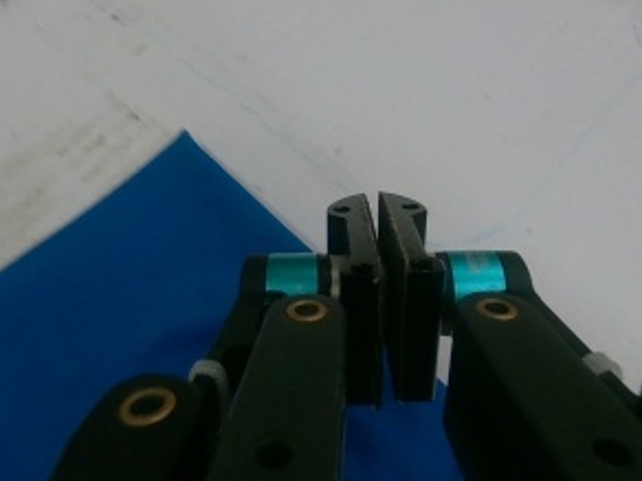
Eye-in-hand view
* **pixel <451, 113> depth value (mm):** 219
* **measured depth of pixel <482, 159> (mm):** 207
* **pixel <25, 471> depth estimate (mm):** 161
* **pixel <616, 168> depth (mm):** 201
* **real distance pixel <451, 113> to pixel <25, 471> (mm):** 218
* **pixel <447, 473> camera depth (mm):** 150
